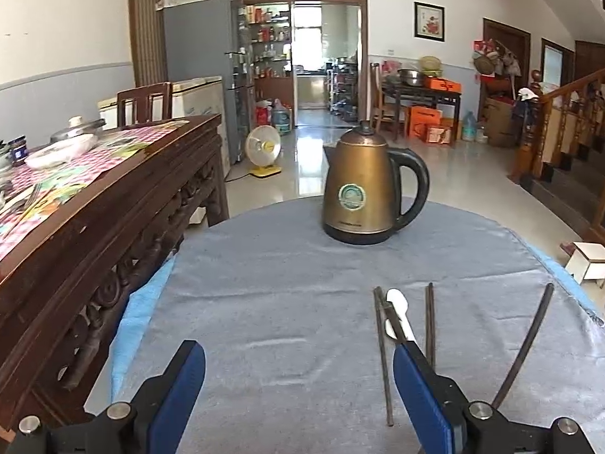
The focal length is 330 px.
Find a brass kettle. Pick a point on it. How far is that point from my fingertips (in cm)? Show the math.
Where the fingertips would meet: at (295, 346), depth ≈ 13.1 cm
Brass kettle: at (363, 178), depth ≈ 58.8 cm
Ahead = object depth - fingertip depth = 58.8 - 13.1 = 45.7 cm
Right of the fingertips ≈ 12.6 cm
Down from the fingertips ≈ -19.0 cm
Total distance = √(ahead² + right² + down²) = √(45.7² + 12.6² + (-19.0)²) = 51.1 cm
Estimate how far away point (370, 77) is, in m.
4.03
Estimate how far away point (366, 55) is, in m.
3.86
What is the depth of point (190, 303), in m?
0.51
